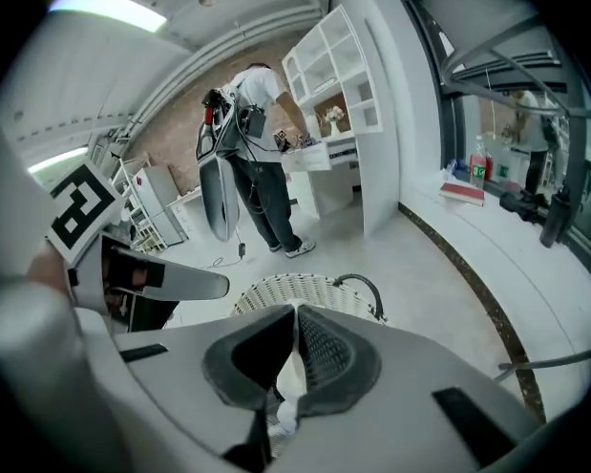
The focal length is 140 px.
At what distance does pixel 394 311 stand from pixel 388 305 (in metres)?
0.044

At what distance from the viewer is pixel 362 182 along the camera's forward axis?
0.874m

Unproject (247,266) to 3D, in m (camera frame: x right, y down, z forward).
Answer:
(-0.415, 0.258, 1.213)

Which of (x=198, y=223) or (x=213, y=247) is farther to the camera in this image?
(x=198, y=223)

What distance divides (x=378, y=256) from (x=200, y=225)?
2.630 m

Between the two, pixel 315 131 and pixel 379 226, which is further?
pixel 315 131

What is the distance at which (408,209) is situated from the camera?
108.7 centimetres

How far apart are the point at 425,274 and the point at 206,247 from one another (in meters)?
2.312

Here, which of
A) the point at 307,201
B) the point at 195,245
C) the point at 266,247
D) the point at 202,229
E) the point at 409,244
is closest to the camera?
the point at 409,244

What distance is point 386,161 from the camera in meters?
0.932

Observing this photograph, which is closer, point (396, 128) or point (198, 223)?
point (396, 128)

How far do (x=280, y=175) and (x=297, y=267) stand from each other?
63.5 cm

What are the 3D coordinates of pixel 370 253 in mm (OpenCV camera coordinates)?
(517, 119, 925)

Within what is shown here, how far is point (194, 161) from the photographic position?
2.079m

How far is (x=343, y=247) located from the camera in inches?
42.27

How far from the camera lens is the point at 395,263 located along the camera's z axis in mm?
789

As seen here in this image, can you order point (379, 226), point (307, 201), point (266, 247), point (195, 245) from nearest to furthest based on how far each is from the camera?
point (379, 226) < point (266, 247) < point (307, 201) < point (195, 245)

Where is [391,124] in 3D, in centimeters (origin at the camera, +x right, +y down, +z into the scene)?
(76.6, -88.2, 84.4)

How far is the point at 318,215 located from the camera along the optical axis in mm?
1550

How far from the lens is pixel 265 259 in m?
1.223

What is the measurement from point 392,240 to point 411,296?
18.93 inches

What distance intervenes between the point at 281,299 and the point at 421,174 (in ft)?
4.157

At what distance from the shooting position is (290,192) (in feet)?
7.103
